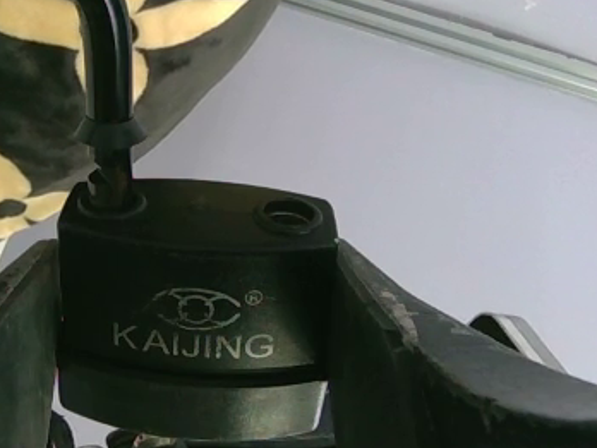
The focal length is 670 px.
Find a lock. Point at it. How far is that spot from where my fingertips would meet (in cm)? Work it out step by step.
Where the fingertips would meet: at (190, 255), depth: about 14.9 cm
Lock: at (196, 290), depth: about 12.2 cm
Forward = object depth - fingertip depth = 12.2 - 14.9 = -2.7 cm
Right of the fingertips: about 0.2 cm
Down from the fingertips: about 0.3 cm
Total distance = sqrt(forward^2 + right^2 + down^2) = sqrt((-2.7)^2 + 0.2^2 + 0.3^2) = 2.7 cm
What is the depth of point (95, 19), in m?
0.11
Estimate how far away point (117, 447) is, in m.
0.17
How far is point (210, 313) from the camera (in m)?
0.12
